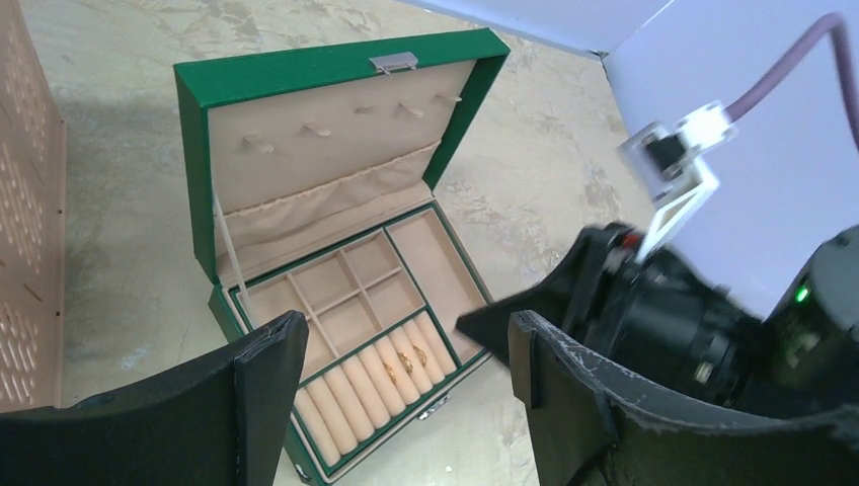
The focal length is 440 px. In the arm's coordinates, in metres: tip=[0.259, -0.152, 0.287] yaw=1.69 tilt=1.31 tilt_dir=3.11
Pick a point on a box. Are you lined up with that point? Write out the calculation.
Box: at (326, 127)
Where the gripper would land if it went straight down: (267, 399)
Offset right in the image ≈ -0.017 m, after correcting for the viewing angle (in raw pixels, the point is right of the landing spot)
Offset up in the image ≈ 0.155 m
Image right, in the arm's axes = (cos(yaw), sin(yaw)) = (cos(1.69), sin(1.69)) = (-0.119, 0.993)
Image up, in the arm's axes = (-sin(yaw), cos(yaw)) = (-0.993, -0.119)
Move = offset right · image right + offset up · image up = -0.017 · (-0.119, 0.993) + 0.155 · (-0.993, -0.119) = (-0.152, -0.035) m
New position = tip + move = (0.259, -0.152) + (-0.152, -0.035) = (0.107, -0.187) m
Length of the move = √((-0.152)² + (-0.035)²) = 0.156 m
Lined up (within 0.02 m)? 0.156 ≥ 0.02, so no
